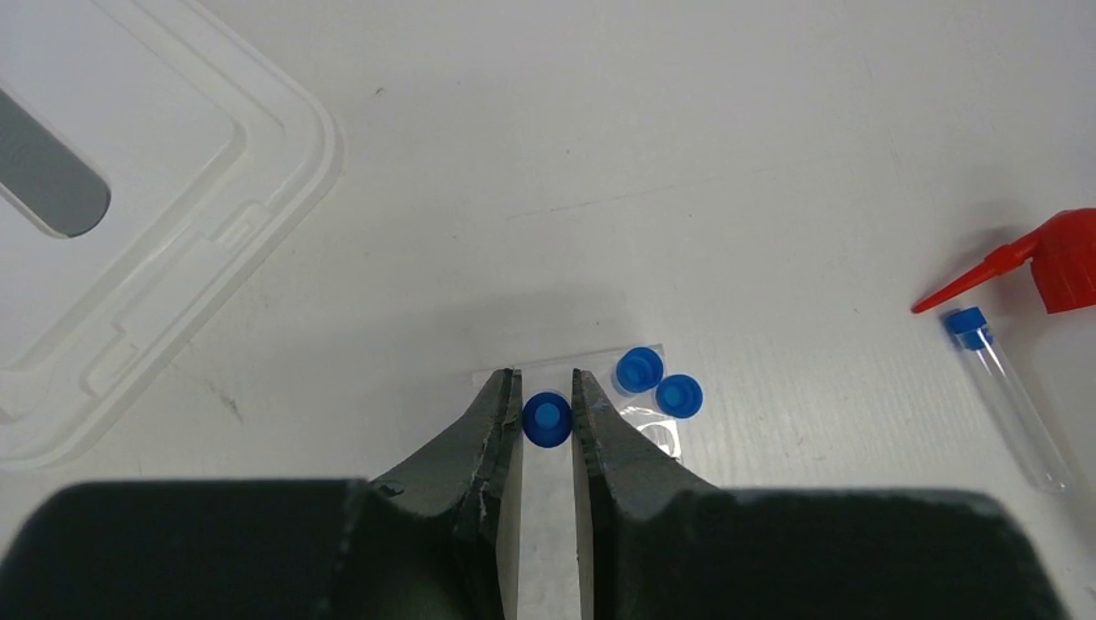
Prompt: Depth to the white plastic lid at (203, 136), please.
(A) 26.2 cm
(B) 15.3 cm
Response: (A)

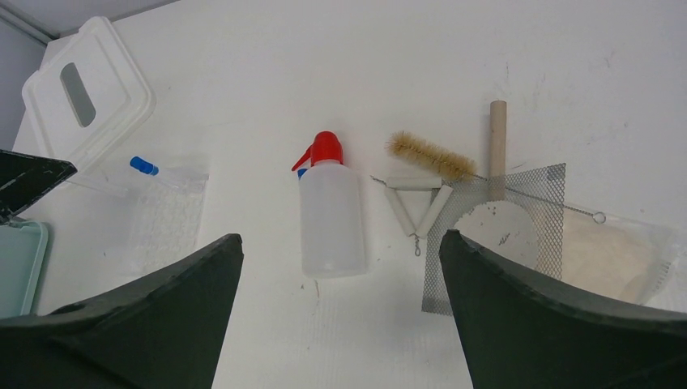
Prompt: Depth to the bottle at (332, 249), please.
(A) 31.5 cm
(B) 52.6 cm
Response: (A)

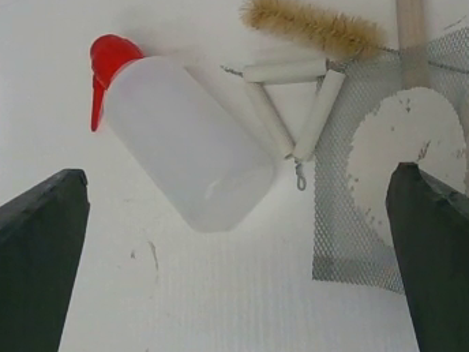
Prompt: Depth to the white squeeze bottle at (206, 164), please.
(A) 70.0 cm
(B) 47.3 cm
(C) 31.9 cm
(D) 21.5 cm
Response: (C)

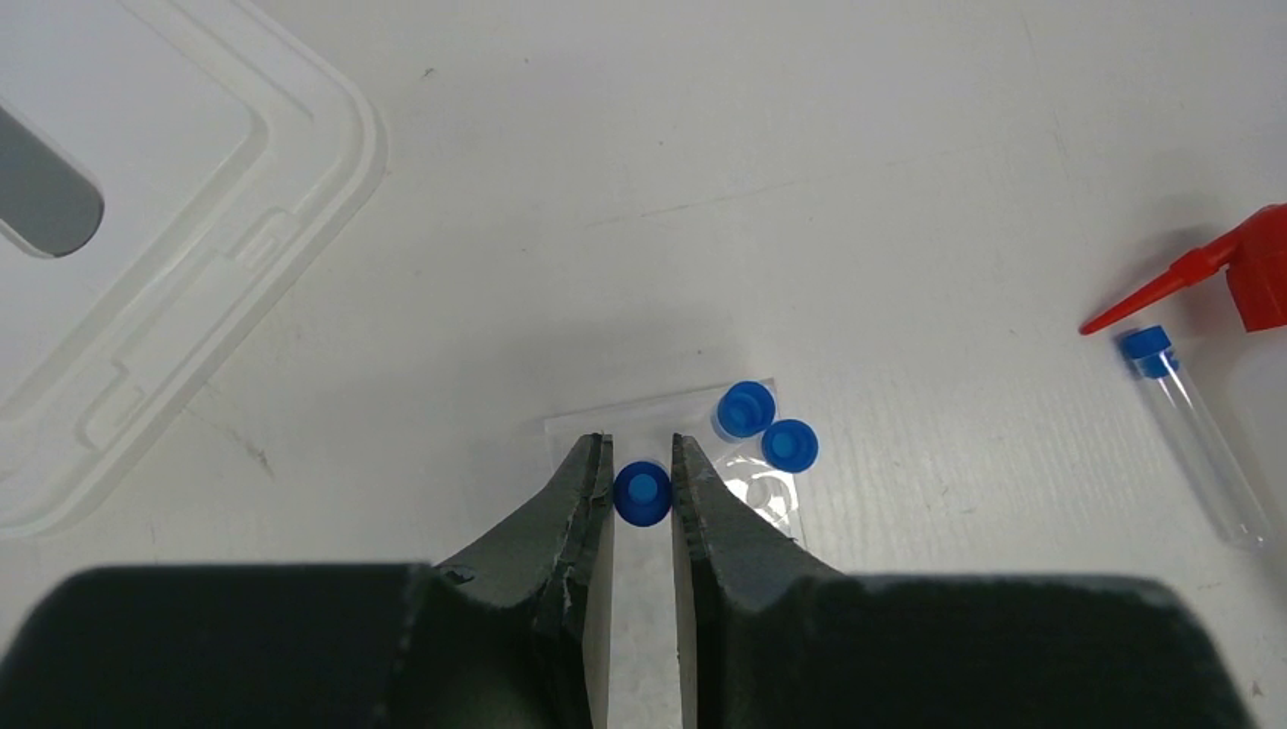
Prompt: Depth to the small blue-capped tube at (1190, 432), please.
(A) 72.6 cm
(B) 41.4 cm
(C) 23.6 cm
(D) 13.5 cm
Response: (C)

